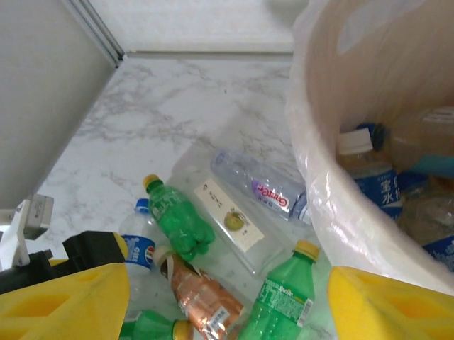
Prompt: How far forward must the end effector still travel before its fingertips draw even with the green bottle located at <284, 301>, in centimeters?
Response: Around 15.3 cm to go.

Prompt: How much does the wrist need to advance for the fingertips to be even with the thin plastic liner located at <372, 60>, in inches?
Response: 7.1 in or so.

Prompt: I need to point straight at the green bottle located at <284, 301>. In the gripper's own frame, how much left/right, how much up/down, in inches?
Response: You'd move 2.5 in to the right and 7.5 in down.

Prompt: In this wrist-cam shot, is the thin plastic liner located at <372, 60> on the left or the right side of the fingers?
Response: Looks like right.

